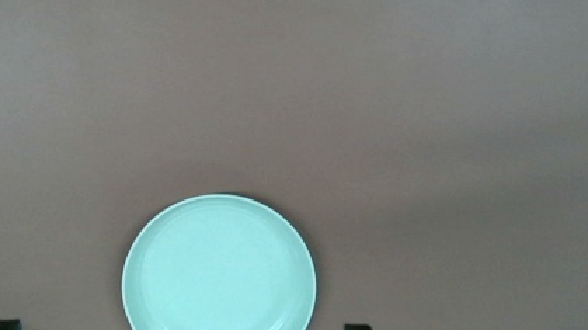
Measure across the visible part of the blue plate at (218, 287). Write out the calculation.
Real span: about 19.7 cm
Opposite edges: (122, 287), (315, 287)
Span in the image = 315 - 122 = 193 px
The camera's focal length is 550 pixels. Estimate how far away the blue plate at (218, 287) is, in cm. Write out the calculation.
Depth = focal length * real span / span in the image = 550 * 19.7 / 193 = 56.1 cm
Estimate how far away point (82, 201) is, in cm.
56.7
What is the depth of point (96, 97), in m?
0.55
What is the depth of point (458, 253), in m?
0.57
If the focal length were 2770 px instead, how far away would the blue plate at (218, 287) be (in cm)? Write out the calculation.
Depth = focal length * real span / span in the image = 2770 * 19.7 / 193 = 282.7 cm
